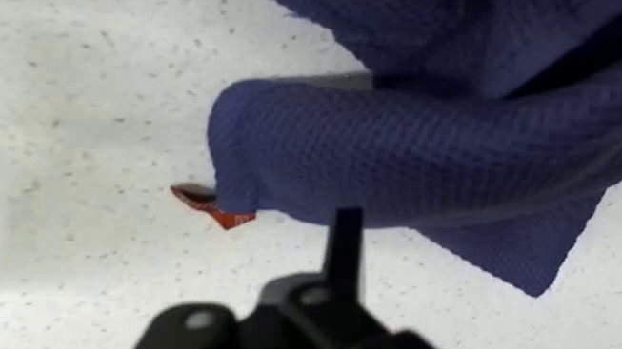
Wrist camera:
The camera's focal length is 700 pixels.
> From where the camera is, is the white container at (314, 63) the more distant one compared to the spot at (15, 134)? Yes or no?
Not found
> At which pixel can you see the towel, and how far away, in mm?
(420, 157), 189 millimetres
